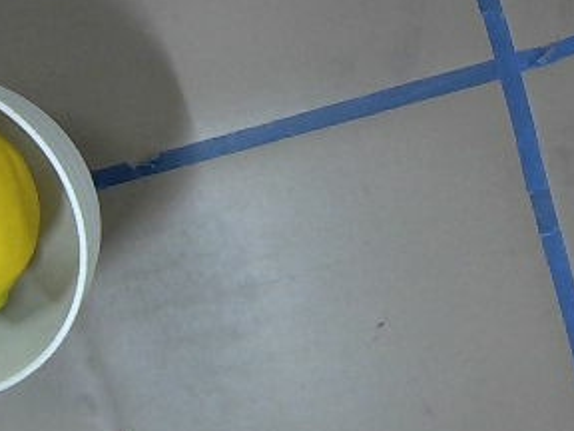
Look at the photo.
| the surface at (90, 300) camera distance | 49.2 centimetres |
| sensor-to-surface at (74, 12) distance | 44.9 centimetres |
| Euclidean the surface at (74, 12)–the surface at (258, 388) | 20.8 centimetres |
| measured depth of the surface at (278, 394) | 48.8 centimetres |
